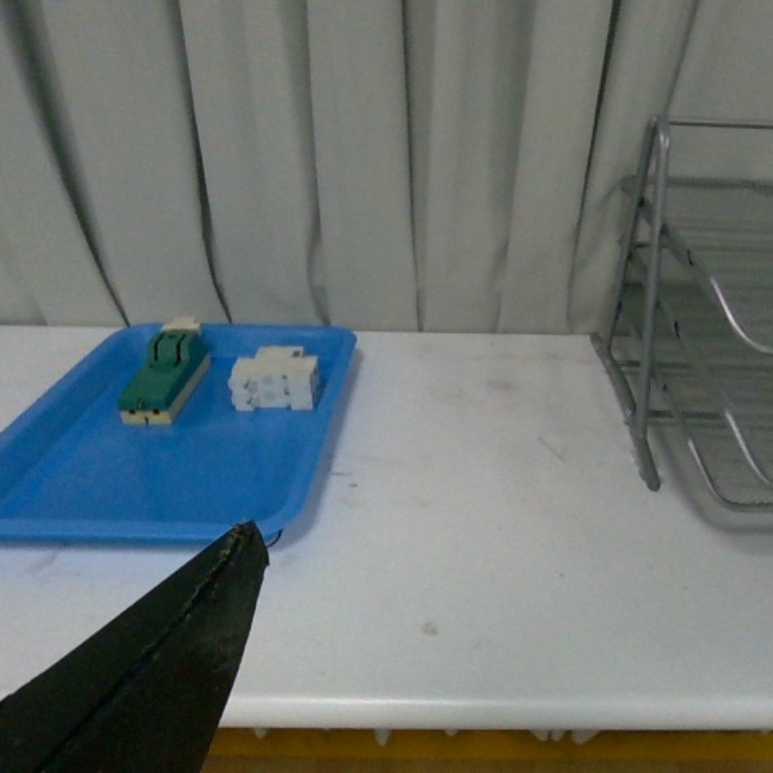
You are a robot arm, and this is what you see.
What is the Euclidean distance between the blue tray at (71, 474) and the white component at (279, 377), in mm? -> approx 189 millimetres
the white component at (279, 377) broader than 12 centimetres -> no
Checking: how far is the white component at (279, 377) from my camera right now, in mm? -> Maybe 602 millimetres.
